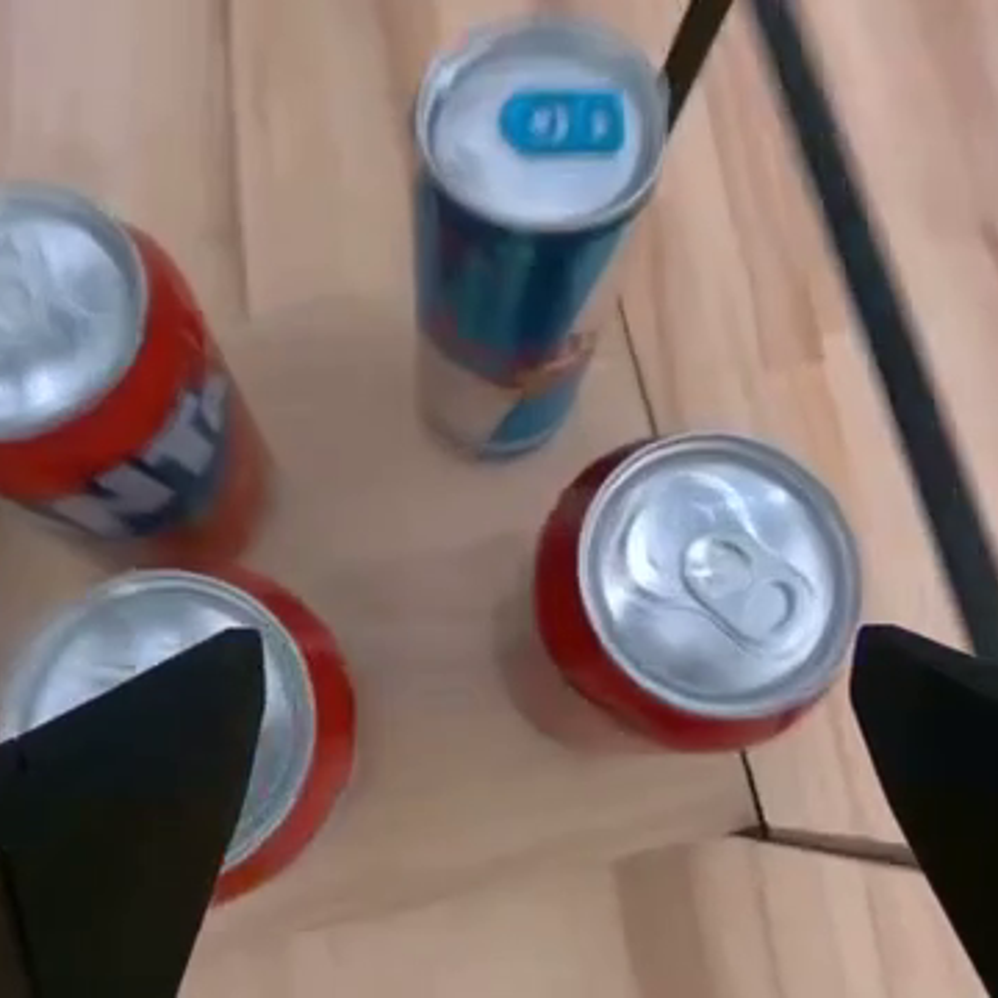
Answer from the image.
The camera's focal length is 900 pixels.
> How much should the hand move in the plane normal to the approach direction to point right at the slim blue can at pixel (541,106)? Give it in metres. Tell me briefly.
Go 0.001 metres right and 0.067 metres up.
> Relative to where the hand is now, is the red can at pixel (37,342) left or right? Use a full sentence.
The lateral correction needed for the red can at pixel (37,342) is to the left.
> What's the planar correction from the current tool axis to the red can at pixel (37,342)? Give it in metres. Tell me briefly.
Move 0.097 metres left and 0.024 metres up.
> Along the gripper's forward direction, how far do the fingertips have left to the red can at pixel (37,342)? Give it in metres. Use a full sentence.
Along where the gripper points, the separation between its tips and the red can at pixel (37,342) is 0.077 metres.
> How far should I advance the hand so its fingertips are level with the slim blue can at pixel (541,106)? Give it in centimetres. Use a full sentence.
Measured along the approach axis, the fingertips are short of the slim blue can at pixel (541,106) by 10.2 centimetres.
